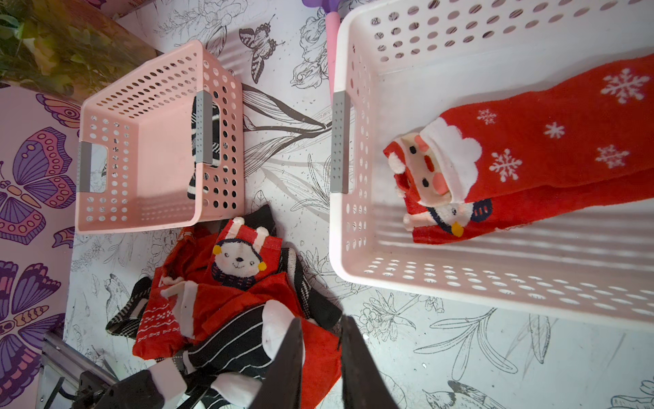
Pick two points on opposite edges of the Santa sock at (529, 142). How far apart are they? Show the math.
Physical size ≈ 7.3 cm
Edge pixels: (516, 95), (542, 185)
Apparent size = √((542 - 516)² + (185 - 95)²) = 94 px
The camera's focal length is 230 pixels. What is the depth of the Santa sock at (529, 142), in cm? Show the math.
Depth = focal length × physical size / apparent size = 230 × 7.3 / 94 = 17.9 cm
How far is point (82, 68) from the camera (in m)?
0.356
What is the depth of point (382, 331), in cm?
24.4
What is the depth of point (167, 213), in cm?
40.1
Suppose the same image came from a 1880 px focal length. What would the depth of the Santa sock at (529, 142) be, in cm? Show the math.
Depth = focal length × physical size / apparent size = 1880 × 7.3 / 94 = 146.0 cm
